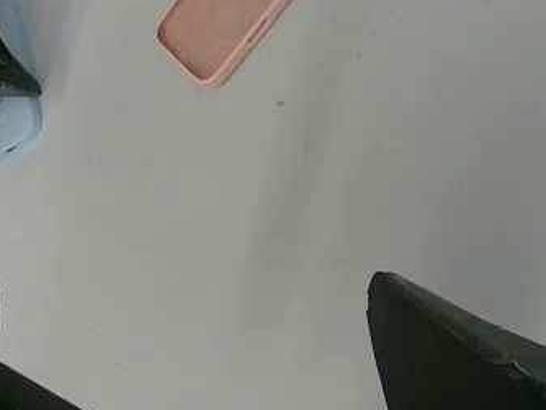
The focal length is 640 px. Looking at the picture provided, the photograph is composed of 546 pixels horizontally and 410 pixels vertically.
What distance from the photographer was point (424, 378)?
11.8 centimetres

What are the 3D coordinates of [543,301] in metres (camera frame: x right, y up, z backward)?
(0.132, -0.048, -0.333)

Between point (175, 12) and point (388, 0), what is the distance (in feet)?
0.517

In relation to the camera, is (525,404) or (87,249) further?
(87,249)

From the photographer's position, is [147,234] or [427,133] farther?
[147,234]

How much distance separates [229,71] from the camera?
436 mm

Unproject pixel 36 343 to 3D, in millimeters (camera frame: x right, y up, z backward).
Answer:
(-188, -111, -489)

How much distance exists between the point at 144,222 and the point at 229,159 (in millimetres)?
81

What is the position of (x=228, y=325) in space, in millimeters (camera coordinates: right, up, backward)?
(-30, -78, -412)

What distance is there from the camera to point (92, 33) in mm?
507

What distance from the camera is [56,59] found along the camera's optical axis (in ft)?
1.718

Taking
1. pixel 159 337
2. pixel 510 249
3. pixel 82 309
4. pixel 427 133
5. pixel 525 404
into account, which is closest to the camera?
pixel 525 404

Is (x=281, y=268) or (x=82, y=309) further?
(x=82, y=309)

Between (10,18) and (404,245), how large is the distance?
41.4cm

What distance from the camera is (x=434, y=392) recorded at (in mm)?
114

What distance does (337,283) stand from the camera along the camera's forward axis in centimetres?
38.3

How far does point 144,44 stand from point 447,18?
0.221 metres

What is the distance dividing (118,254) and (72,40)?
190 millimetres

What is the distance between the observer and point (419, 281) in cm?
36.2

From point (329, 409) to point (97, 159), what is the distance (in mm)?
253

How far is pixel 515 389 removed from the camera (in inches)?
3.44

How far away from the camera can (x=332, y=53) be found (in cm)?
40.6

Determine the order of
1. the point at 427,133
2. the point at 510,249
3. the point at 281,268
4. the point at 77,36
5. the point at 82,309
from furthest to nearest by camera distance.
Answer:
the point at 77,36 → the point at 82,309 → the point at 281,268 → the point at 427,133 → the point at 510,249
